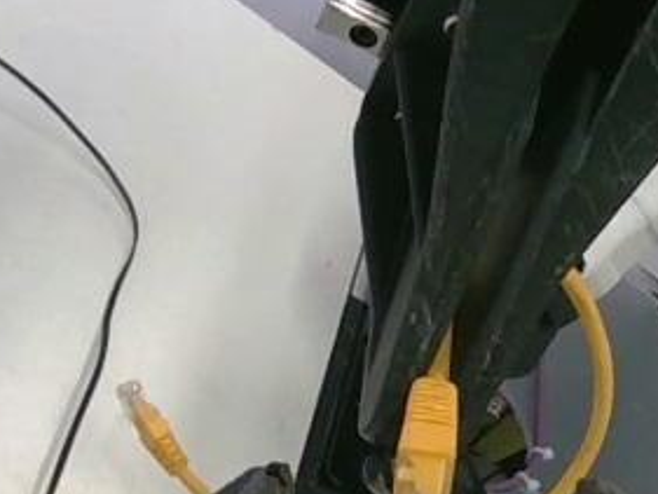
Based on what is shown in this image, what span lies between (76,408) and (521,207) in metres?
0.346

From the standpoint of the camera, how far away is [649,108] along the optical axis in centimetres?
17.0

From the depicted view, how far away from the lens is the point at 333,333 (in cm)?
61.3

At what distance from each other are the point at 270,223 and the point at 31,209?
150 mm

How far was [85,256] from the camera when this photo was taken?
0.544 m

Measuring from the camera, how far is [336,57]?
801mm

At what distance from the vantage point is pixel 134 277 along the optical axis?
1.812 feet

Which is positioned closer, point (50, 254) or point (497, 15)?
point (497, 15)

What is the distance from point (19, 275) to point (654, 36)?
0.405 meters

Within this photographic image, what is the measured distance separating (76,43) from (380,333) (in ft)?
1.622

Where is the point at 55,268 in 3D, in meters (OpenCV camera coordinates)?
(-0.134, 0.012, 0.528)

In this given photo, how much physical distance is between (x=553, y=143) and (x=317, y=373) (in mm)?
414

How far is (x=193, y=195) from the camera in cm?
61.8

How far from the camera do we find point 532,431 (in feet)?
2.163

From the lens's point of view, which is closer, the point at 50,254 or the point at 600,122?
the point at 600,122

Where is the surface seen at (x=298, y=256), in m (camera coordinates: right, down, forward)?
(-0.017, 0.007, 0.636)

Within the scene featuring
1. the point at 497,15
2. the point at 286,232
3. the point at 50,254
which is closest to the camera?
the point at 497,15

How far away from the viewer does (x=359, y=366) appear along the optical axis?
594mm

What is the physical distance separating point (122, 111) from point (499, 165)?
0.482 m

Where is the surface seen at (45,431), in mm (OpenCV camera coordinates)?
(-126, 84, 468)

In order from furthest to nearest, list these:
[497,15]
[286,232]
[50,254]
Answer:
1. [286,232]
2. [50,254]
3. [497,15]

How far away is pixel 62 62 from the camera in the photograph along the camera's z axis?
0.625m

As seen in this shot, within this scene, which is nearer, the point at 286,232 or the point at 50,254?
the point at 50,254
